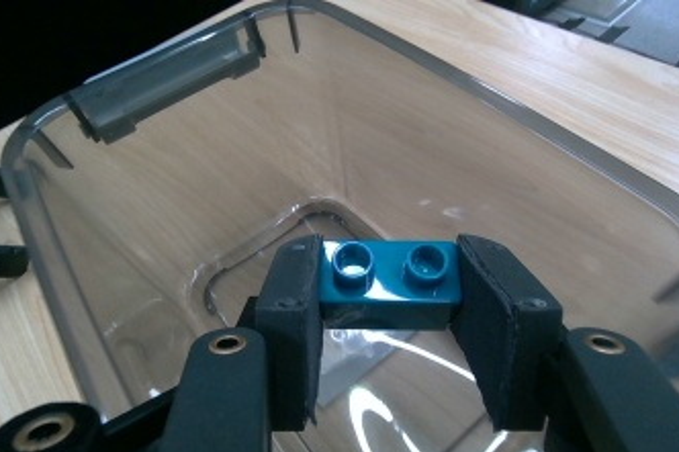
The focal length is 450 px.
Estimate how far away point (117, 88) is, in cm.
21.2
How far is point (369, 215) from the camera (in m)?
0.302
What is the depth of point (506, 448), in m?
0.211
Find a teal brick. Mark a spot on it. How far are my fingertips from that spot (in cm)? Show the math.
Where the fingertips would meet: pixel (387, 271), depth ~ 11.2 cm
Teal brick: pixel (391, 283), depth ~ 10.1 cm
Ahead = object depth - fingertip depth = 10.1 - 11.2 = -1.1 cm
Right of the fingertips ~ 0.0 cm
Down from the fingertips ~ 0.2 cm
Distance = sqrt(ahead**2 + right**2 + down**2) = sqrt((-1.1)**2 + 0.0**2 + 0.2**2) = 1.1 cm
